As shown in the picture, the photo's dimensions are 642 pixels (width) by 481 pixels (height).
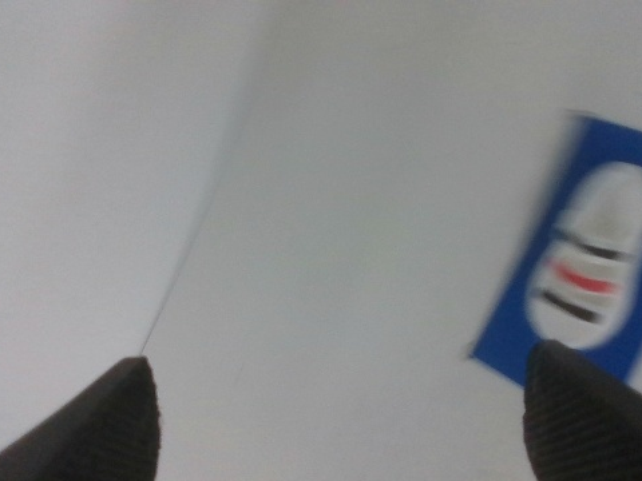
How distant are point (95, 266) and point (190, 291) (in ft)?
0.304

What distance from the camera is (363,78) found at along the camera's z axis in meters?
0.543

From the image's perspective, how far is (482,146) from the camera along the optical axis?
47.4 cm

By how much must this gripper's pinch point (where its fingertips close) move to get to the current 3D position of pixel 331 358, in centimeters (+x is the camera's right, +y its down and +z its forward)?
(0.2, 7.2, 39.6)

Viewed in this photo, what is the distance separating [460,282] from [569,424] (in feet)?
1.211

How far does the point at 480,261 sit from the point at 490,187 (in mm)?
58

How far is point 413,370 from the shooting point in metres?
0.473

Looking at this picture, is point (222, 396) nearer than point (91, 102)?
No

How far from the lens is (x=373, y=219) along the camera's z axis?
1.684ft

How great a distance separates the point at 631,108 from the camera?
1.376 ft

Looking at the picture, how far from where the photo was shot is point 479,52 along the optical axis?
490 mm

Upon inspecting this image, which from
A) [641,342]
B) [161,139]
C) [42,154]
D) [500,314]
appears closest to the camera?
[641,342]

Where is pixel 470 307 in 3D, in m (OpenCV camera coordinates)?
(0.113, 0.051, 0.457)

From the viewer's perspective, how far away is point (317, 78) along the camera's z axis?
0.566 meters

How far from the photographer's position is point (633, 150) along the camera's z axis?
0.414m

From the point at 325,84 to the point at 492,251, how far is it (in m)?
0.225

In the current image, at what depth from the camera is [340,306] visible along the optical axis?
0.517 meters

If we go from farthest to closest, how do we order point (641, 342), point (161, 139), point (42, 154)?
1. point (161, 139)
2. point (42, 154)
3. point (641, 342)

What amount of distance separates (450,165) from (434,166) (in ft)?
0.045

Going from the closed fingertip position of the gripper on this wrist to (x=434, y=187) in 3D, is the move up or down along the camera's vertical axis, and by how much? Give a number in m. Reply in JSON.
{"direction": "up", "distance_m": 0.072}

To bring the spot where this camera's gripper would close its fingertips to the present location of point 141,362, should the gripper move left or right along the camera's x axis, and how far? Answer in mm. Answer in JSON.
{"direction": "left", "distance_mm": 39}

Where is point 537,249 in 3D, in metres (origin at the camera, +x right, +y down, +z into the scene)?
(0.157, 0.006, 0.437)

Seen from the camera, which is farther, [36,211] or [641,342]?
[36,211]

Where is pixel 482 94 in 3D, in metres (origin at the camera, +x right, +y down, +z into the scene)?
(0.129, -0.117, 0.482)

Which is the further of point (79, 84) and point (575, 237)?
point (79, 84)

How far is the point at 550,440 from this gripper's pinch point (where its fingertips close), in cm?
3.7

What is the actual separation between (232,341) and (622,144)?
1.209 feet
